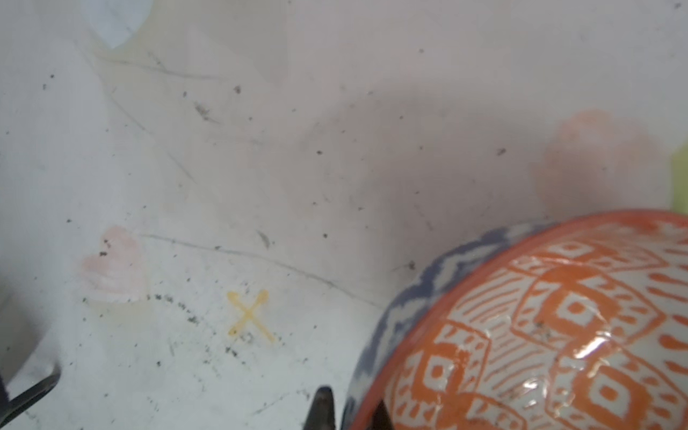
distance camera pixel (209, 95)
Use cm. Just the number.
14.4
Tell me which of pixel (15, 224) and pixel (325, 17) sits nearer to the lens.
pixel (325, 17)
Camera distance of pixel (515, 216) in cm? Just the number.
13.0
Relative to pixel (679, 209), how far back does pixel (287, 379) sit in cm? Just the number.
3.6
